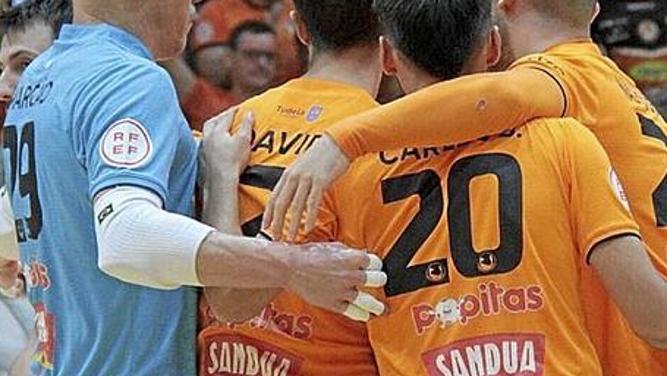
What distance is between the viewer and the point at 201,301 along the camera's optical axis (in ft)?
27.4

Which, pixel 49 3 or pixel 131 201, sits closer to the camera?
pixel 131 201

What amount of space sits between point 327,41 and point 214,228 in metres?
1.08

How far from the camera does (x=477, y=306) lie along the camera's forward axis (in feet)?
25.1

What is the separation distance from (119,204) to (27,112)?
0.82 metres

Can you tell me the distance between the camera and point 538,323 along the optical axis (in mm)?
7618

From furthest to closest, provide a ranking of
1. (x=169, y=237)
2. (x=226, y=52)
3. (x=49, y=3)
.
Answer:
(x=226, y=52)
(x=49, y=3)
(x=169, y=237)

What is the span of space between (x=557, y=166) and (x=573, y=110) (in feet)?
2.23

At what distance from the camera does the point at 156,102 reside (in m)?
7.54

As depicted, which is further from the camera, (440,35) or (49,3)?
(49,3)

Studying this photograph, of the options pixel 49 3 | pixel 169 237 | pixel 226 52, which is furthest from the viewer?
pixel 226 52

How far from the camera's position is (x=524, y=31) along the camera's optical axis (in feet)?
29.3

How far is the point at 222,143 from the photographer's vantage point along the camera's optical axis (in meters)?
8.16

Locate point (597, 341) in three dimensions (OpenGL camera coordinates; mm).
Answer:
(618, -359, -8340)

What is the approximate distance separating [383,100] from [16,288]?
7.69 feet

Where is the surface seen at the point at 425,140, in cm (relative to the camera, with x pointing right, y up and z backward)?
(20, 10, -776)

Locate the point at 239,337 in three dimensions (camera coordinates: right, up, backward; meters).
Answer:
(-0.22, -0.35, -8.33)

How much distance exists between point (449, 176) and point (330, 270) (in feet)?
2.46

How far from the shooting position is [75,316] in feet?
25.2

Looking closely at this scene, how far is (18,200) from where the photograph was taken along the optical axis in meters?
7.97

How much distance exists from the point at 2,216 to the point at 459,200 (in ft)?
5.17

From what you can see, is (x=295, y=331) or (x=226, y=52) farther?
(x=226, y=52)

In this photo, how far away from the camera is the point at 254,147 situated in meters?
8.37
